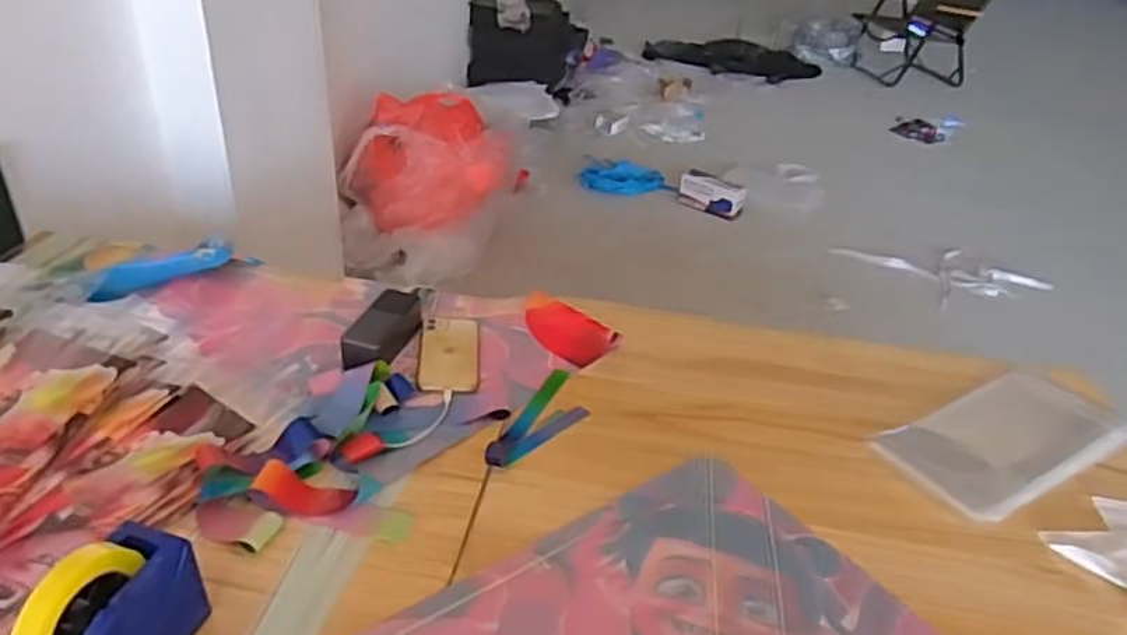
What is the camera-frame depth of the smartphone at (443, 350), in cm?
105.8
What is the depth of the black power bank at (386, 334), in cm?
105.3
